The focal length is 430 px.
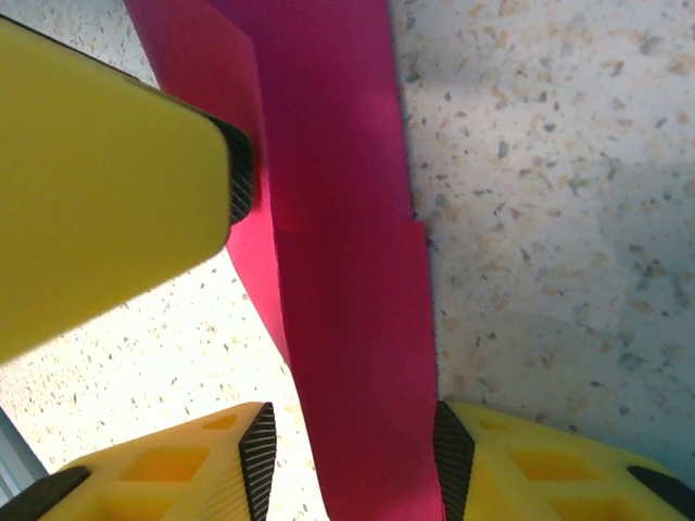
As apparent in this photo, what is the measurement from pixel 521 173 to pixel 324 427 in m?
0.068

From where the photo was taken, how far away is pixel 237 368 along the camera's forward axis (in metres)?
0.135

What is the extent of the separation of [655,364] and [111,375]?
19.7 cm

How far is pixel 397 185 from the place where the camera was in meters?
0.093

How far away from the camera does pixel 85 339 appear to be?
0.199m

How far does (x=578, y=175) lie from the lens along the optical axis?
7.6 cm

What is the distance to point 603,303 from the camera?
7.5cm

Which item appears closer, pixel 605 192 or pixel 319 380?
pixel 605 192

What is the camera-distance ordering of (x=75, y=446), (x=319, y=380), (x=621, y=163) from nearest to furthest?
(x=621, y=163), (x=319, y=380), (x=75, y=446)

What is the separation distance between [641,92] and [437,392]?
69 mm

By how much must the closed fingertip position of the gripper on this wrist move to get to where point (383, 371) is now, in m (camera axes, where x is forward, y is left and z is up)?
(0.001, -0.006, 0.011)

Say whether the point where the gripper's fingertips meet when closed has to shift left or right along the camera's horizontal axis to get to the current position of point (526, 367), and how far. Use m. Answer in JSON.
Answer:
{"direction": "right", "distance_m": 0.034}

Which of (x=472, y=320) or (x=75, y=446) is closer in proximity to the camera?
(x=472, y=320)

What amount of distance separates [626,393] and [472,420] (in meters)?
0.027

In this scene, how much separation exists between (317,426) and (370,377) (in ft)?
0.055

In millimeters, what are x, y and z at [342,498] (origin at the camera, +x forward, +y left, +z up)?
(101, 2, -56)

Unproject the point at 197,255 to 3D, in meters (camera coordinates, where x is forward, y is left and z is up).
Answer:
(0.046, 0.016, 0.001)

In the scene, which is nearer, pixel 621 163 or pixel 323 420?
pixel 621 163

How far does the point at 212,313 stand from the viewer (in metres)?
0.140

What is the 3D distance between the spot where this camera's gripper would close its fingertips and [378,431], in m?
0.007

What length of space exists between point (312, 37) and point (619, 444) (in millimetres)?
96

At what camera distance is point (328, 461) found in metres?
0.098

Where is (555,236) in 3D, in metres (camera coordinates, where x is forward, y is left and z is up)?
(0.079, -0.038, 0.005)

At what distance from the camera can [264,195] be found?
8.7 cm

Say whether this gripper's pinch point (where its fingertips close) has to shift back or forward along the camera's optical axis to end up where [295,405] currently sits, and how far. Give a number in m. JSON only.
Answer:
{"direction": "forward", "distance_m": 0.029}

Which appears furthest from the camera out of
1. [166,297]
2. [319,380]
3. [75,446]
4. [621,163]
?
[75,446]

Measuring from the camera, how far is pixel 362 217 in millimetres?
90
